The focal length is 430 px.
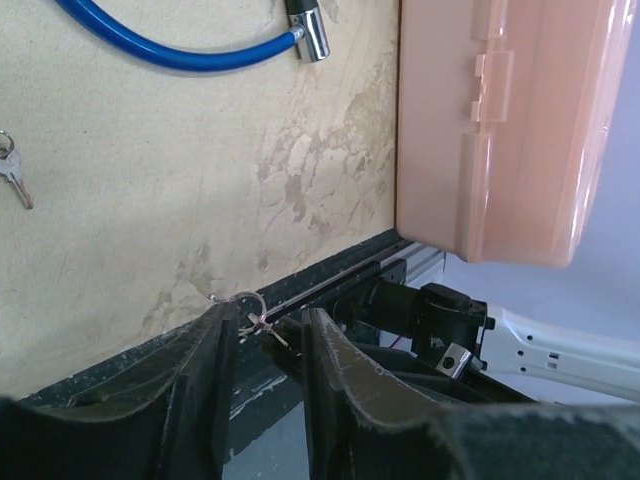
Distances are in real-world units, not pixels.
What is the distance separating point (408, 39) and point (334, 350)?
0.48 m

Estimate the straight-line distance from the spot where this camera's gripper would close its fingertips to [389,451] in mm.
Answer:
109

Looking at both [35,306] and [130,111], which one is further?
[130,111]

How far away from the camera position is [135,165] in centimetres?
25.8

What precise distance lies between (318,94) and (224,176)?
0.454ft

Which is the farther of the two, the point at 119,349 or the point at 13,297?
the point at 119,349

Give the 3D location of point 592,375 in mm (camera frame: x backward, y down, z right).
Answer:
(-429, 131, 263)

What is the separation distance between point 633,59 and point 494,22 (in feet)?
1.00

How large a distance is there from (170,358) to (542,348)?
0.44 meters

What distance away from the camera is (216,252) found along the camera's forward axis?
1.083 ft

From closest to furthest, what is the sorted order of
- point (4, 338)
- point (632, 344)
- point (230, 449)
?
1. point (4, 338)
2. point (230, 449)
3. point (632, 344)

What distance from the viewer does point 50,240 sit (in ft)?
0.73

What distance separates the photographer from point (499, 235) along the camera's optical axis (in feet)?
1.70

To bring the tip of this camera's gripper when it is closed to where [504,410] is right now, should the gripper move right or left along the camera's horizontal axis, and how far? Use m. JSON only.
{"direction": "right", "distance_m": 0.032}

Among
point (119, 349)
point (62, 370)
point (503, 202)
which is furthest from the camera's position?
point (503, 202)

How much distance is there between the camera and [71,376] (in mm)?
248

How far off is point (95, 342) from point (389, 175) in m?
0.41

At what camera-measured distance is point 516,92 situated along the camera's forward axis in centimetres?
45.0

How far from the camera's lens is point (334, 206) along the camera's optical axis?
0.47 metres

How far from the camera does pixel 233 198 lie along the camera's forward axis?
33.4 cm

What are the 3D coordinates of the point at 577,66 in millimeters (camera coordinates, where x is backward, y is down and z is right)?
(-420, -164, 242)

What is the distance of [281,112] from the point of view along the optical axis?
0.36 meters

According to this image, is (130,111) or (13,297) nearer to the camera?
(13,297)

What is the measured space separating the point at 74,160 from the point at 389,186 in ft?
1.34

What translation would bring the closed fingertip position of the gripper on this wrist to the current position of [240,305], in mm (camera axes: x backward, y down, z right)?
(-218, 31, -51)

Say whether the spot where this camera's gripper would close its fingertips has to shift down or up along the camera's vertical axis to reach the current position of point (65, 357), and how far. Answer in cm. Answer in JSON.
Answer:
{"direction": "down", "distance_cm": 4.4}

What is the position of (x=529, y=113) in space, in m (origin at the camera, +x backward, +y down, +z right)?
(-0.452, -0.129, 0.213)
